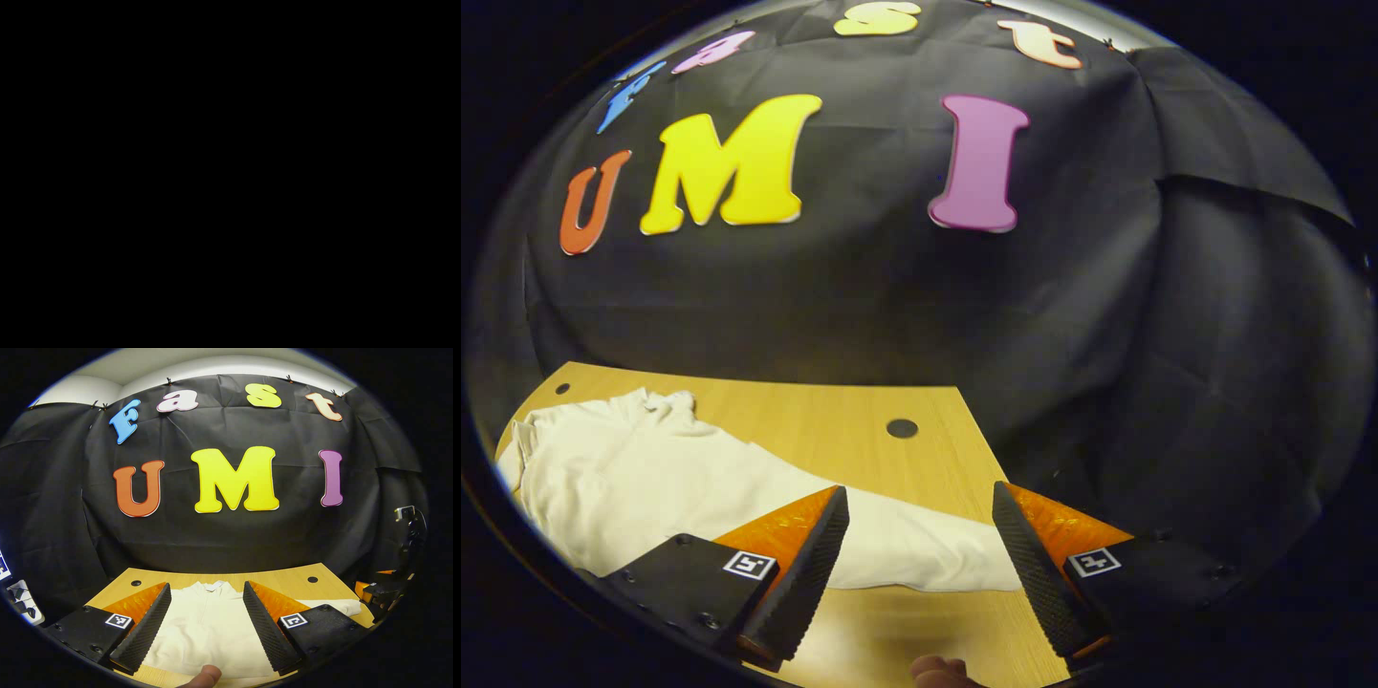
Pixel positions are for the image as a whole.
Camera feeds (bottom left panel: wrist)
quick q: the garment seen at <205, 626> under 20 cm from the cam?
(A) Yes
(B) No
B
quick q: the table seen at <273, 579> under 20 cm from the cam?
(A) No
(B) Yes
A
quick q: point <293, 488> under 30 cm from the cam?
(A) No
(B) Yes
A
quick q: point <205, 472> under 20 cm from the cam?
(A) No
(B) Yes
A
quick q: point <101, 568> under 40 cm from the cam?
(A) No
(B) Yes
A
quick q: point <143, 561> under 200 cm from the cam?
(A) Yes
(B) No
A
